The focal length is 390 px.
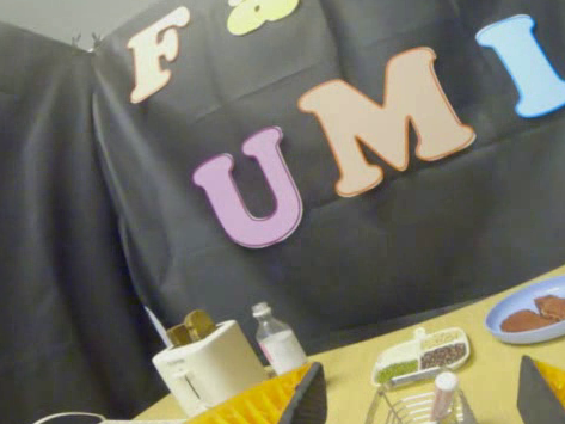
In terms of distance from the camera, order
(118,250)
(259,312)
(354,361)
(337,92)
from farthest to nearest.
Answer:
(118,250), (337,92), (354,361), (259,312)

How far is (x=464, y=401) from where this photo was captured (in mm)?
293

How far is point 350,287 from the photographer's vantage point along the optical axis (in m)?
0.94

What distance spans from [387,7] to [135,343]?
1232 mm

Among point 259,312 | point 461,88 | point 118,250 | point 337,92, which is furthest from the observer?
point 118,250

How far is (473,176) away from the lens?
2.656 feet

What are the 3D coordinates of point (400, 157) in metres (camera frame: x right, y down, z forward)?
(0.273, -0.150, 0.881)

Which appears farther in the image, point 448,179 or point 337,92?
point 337,92

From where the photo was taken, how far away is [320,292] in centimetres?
96.5

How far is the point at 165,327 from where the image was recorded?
1.08m

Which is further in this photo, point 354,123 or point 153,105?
point 153,105

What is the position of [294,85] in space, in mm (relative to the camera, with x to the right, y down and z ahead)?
(13, -377, 989)

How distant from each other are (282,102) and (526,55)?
0.63 metres

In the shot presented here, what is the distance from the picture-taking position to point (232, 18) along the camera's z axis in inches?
42.27

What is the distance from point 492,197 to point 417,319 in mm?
386

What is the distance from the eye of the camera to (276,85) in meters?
1.01

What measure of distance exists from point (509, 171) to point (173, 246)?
0.91m

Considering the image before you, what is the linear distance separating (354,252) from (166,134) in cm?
67.6

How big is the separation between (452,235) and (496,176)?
0.629ft

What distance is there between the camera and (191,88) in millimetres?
1103

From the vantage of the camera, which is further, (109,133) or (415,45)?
(109,133)

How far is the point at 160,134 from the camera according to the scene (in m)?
1.13

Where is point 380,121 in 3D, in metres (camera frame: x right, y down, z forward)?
(0.226, -0.252, 0.899)
